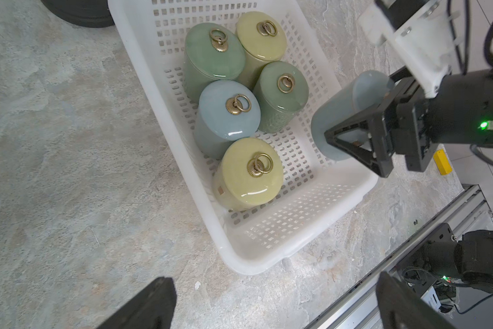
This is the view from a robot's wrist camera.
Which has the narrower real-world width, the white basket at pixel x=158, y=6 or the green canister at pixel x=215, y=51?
green canister

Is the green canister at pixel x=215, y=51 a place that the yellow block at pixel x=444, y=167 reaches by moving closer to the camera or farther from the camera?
closer

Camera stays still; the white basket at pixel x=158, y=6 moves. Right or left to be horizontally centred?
right

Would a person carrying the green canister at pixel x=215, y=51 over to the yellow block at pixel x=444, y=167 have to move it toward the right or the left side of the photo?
right

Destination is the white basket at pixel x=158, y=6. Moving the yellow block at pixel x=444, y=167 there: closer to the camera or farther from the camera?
closer

